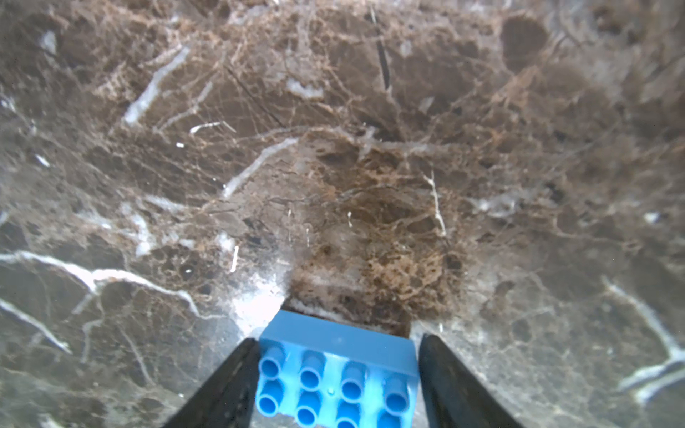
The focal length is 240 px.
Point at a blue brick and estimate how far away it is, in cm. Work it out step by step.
Position in the image: (339, 375)
Endpoints: (260, 361), (415, 397)
Span in pixels = sqrt((415 - 260)^2 + (397 - 361)^2) = 159 px
Real span ≈ 5.9 cm
Distance from the camera = focal length * real span / span in pixels = 240 * 5.9 / 159 = 8.9 cm
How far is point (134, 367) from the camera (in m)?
0.131
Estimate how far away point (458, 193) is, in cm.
9.8
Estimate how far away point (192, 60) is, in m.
0.100
